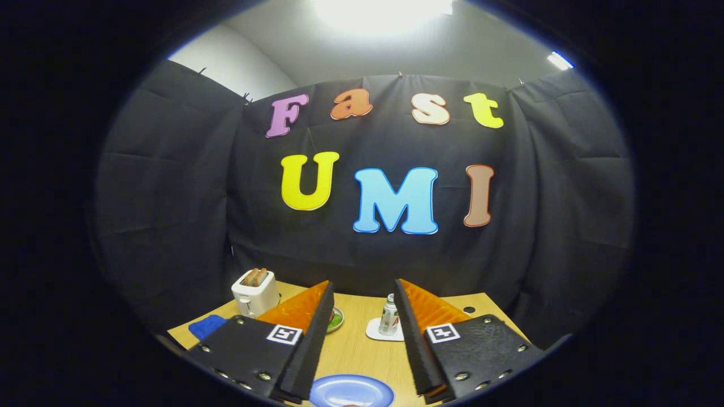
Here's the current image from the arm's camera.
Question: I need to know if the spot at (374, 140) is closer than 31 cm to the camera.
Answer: no

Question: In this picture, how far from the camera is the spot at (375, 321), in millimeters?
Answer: about 563 mm

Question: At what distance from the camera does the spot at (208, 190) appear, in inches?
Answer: about 29.4 in

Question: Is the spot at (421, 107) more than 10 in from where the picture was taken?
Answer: yes

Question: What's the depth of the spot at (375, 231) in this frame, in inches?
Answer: about 29.4 in

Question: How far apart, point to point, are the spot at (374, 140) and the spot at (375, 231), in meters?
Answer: about 0.444 m

